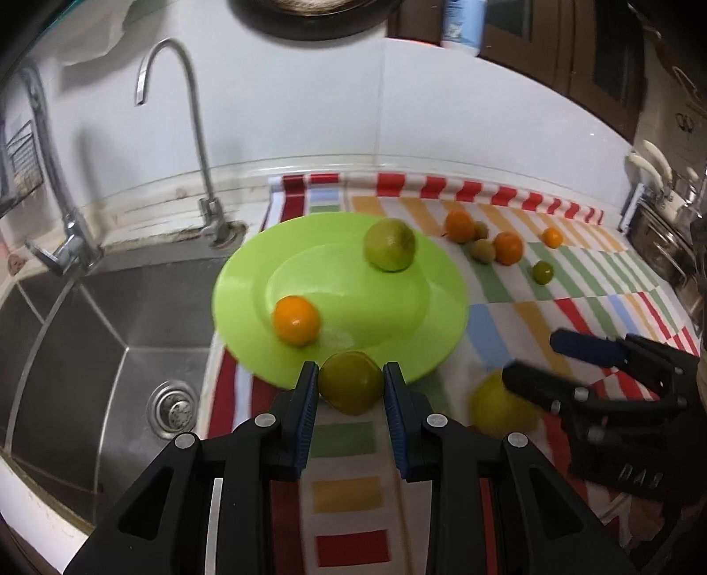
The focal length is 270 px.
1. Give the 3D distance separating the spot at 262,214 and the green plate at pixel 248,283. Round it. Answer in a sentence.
The spot at 262,214 and the green plate at pixel 248,283 are 0.16m apart.
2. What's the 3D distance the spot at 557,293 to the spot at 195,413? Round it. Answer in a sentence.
Taking depth into account, the spot at 557,293 and the spot at 195,413 are 0.55m apart.
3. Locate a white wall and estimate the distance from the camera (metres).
309,110, 0.30m
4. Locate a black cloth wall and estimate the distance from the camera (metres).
The camera can't see the black cloth wall from here.
